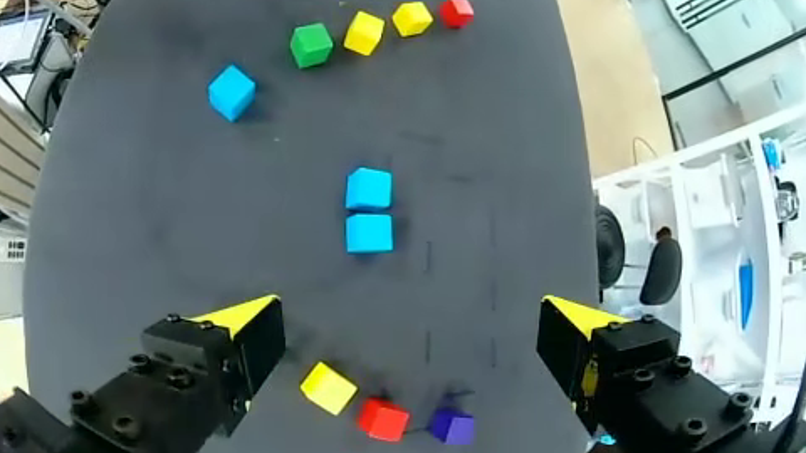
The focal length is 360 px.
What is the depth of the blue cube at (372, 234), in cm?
29.7
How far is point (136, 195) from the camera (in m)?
0.219
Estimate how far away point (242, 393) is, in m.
0.071
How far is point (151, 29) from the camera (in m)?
0.249
